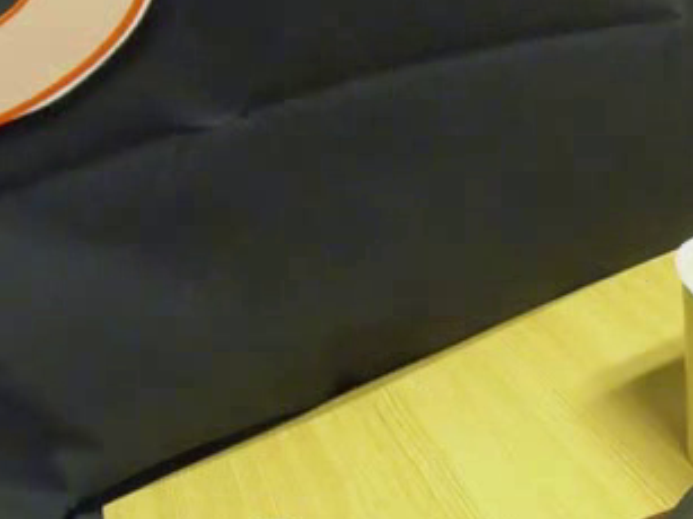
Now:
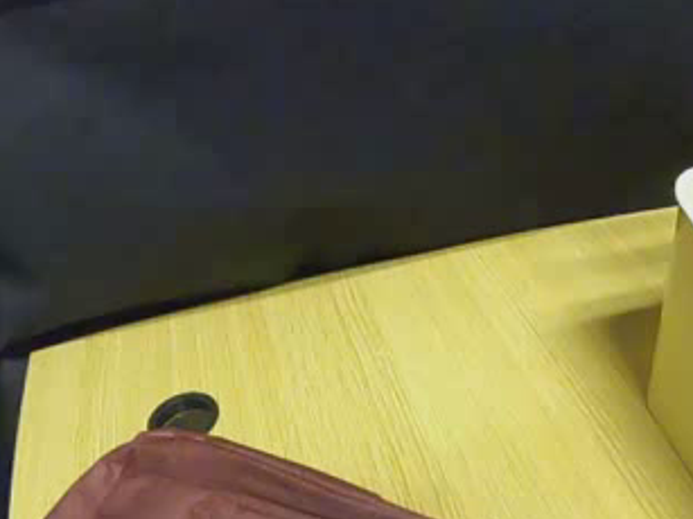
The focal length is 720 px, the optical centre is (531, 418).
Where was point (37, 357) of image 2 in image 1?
[111, 510]
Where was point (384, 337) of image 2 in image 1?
[433, 433]
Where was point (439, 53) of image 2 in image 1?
[422, 166]
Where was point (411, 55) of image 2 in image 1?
[397, 173]
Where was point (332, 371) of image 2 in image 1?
[392, 479]
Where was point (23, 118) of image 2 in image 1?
[46, 296]
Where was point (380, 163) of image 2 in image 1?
[392, 275]
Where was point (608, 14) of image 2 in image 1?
[570, 95]
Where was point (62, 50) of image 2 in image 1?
[66, 229]
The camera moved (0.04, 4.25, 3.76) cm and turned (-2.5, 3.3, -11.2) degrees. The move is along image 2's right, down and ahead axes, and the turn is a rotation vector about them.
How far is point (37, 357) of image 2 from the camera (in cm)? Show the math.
Match in image 1: (111, 510)
Lens distortion: too large to triangulate
Estimated depth: about 51.8 cm
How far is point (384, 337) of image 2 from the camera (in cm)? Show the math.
Match in image 1: (433, 433)
Lens distortion: too large to triangulate
Estimated depth: about 56.6 cm
